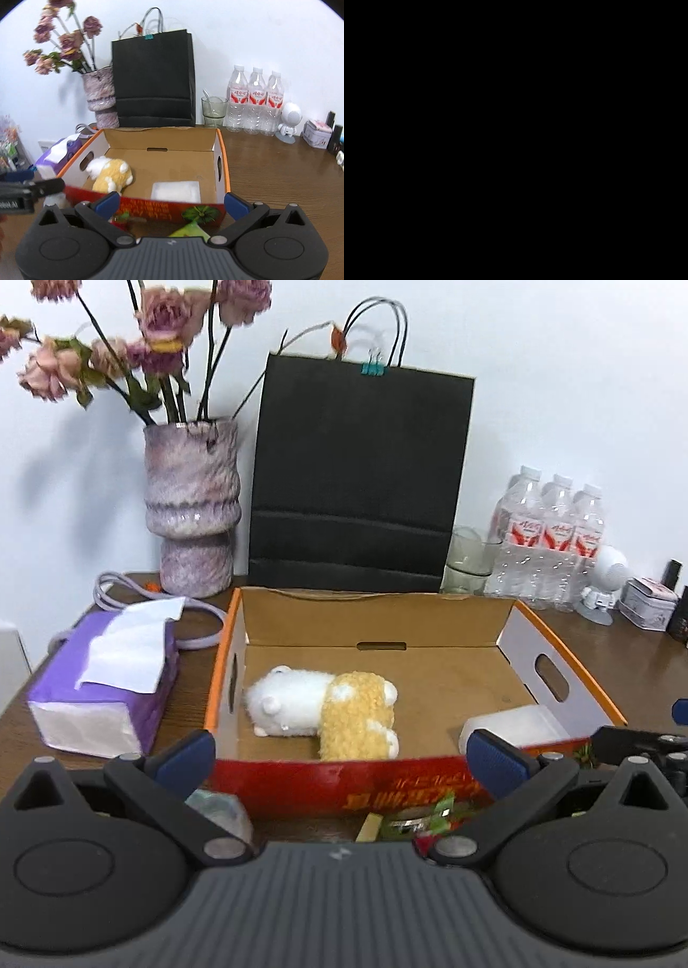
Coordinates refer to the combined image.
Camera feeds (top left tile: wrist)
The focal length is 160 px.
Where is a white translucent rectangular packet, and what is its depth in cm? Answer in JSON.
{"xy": [176, 190], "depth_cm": 26.9}
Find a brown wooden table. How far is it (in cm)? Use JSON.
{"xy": [269, 163], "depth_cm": 37.2}
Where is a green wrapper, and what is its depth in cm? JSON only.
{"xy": [191, 231], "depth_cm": 22.6}
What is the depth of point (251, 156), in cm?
40.3
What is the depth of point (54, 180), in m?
0.144
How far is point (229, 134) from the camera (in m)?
0.507
